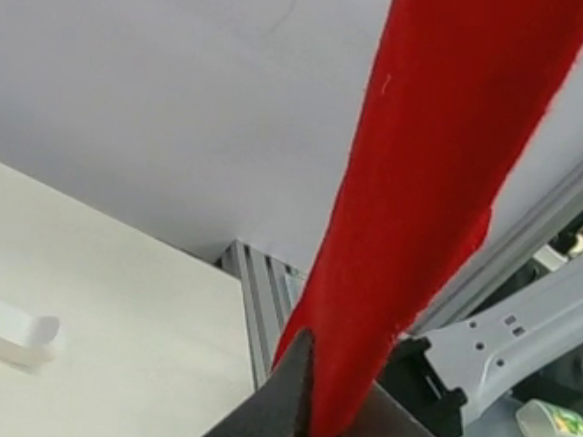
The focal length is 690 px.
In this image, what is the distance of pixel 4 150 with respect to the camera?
2.207 feet

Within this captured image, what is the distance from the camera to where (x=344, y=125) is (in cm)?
72.5

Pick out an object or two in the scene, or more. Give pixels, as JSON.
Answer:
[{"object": "red sock", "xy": [509, 59]}]

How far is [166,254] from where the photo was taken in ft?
2.232

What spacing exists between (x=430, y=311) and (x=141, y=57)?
0.492 meters

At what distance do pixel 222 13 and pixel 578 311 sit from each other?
0.397m

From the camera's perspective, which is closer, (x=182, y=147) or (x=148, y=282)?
(x=148, y=282)

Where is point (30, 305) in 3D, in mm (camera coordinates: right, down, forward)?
(-192, 65, 514)

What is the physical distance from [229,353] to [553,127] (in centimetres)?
44.8

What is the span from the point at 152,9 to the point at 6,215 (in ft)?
0.717

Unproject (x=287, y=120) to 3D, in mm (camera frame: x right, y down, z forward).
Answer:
(-3, -99, 709)

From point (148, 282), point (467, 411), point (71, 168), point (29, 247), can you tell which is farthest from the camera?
point (71, 168)

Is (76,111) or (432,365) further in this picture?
(76,111)

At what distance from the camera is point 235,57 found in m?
0.662

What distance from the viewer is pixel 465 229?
0.073 metres

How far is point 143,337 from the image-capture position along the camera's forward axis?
0.568m

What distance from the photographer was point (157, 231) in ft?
2.496

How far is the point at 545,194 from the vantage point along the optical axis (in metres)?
0.836
